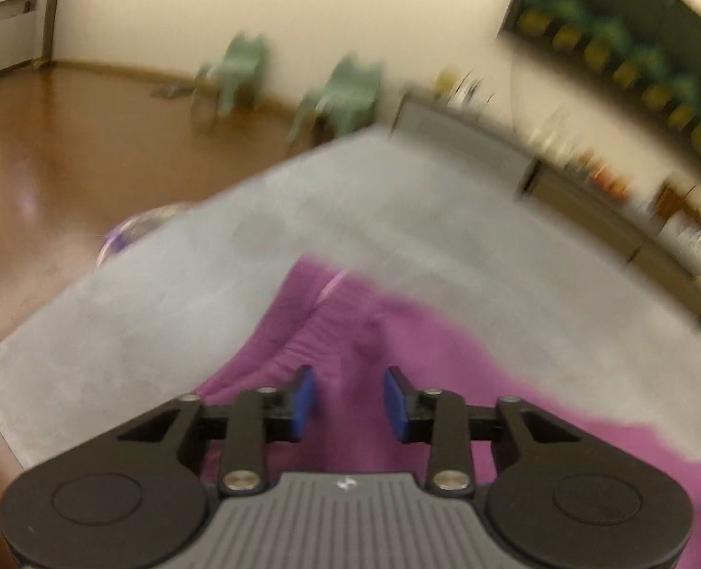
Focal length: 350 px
Query: Does the gap between the lens and the spot at <527, 198> exceed 69 centimeters? True or false?
Result: true
Query: At what distance from the camera does the spot at <546, 191> appear? Answer in a sentence.
Result: Its depth is about 122 centimeters.
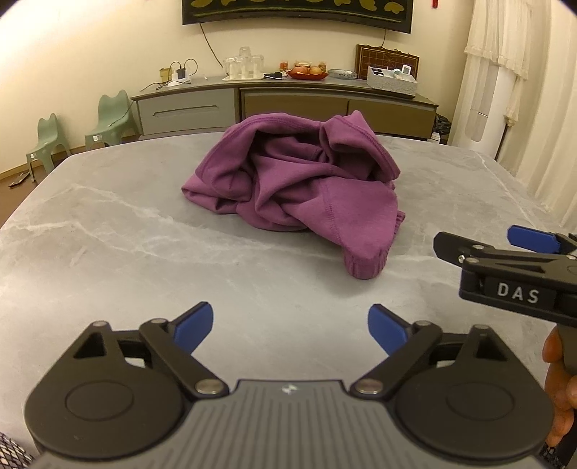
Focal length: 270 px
Query: Does the gap between the lens and the spot at <105, 201> exceed 60 centimeters? True or false?
Result: false
Query: At what distance from the camera does the spot at <160, 294> appear? Answer in a sentence.
Result: Its depth is about 23 centimeters.
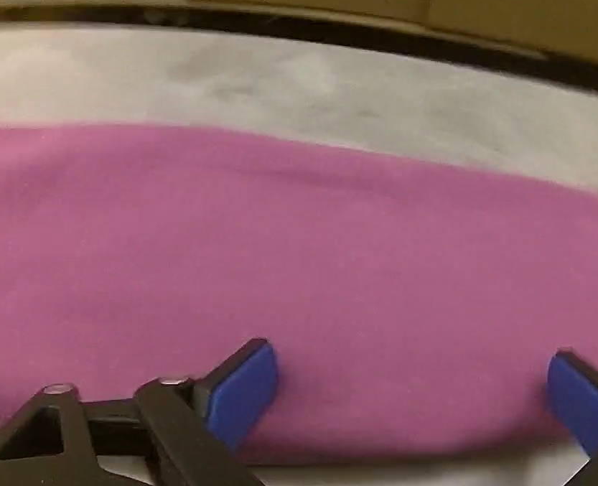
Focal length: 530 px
Query: Does the gap between the lens and the spot at <525, 156> exceed 42 centimeters? True or false?
Result: false
Query: At what distance from the camera does the spot at <150, 144> appear? Answer in a sentence.
Result: Its depth is about 22 centimeters.
